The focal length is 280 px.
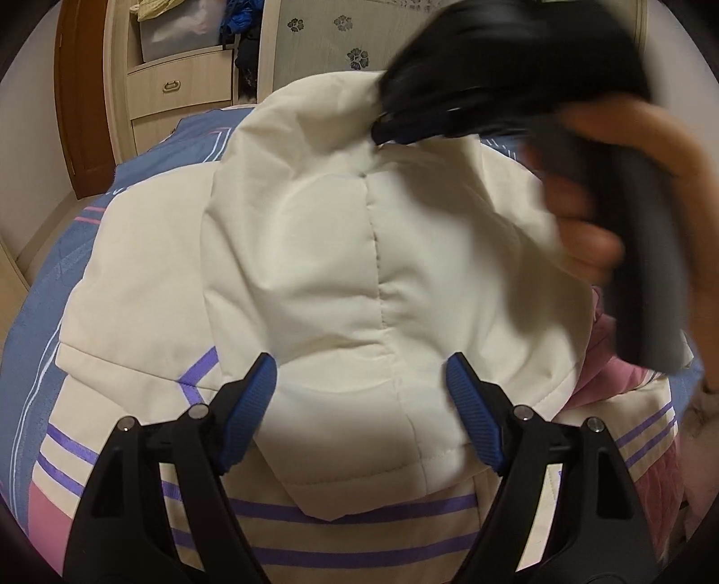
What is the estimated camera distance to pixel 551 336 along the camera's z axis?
120 mm

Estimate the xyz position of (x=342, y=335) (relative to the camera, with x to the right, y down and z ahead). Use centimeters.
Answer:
(-0.7, 2.0, 11.4)

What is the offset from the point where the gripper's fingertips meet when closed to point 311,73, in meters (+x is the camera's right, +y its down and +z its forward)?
(-0.157, -0.724, 0.561)

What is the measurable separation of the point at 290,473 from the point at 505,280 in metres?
0.134

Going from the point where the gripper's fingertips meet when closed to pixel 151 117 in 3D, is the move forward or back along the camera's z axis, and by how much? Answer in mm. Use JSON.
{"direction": "forward", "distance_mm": 534}

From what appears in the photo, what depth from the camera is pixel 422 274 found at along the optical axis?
0.122m

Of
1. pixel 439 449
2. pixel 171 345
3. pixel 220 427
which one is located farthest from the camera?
pixel 171 345

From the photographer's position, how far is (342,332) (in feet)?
0.373

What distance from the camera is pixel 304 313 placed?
0.367 ft

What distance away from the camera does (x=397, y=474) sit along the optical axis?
8.6cm

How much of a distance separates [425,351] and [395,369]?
15 mm

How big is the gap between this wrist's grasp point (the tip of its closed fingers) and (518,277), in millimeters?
95

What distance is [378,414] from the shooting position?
96 mm

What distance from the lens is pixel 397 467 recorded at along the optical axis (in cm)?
8.7

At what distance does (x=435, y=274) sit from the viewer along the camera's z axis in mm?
123

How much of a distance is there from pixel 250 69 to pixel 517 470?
105.0 centimetres

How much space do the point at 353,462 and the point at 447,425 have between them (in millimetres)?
38

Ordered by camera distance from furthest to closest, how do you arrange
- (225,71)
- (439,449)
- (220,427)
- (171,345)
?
1. (225,71)
2. (171,345)
3. (439,449)
4. (220,427)

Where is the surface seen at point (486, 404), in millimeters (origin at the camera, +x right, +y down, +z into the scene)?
(41, 38, 77)

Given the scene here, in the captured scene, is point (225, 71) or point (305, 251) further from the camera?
point (225, 71)

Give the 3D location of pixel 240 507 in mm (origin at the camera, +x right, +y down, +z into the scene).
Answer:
(-50, 93, 80)

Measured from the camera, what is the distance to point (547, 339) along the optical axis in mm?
119

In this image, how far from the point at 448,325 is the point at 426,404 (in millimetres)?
36

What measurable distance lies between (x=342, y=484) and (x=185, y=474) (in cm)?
6.1

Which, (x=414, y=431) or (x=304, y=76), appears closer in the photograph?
(x=414, y=431)

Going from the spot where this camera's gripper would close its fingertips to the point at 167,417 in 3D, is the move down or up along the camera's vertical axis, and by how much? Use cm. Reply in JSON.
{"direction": "down", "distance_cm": 2.5}

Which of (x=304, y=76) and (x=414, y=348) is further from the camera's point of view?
(x=304, y=76)
